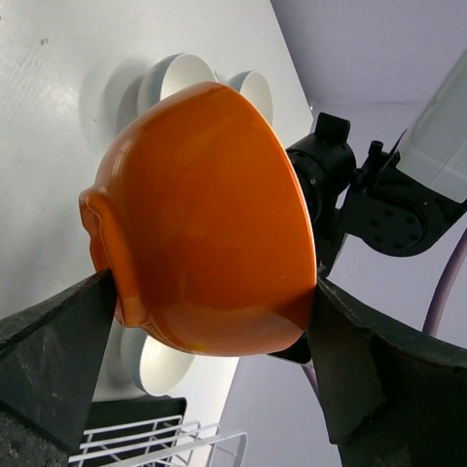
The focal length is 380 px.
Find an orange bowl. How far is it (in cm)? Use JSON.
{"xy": [195, 214], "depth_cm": 11.6}
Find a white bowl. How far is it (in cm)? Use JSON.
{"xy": [184, 63], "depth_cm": 42.6}
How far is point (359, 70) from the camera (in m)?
0.821
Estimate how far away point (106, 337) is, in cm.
13.8
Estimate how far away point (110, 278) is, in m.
0.142
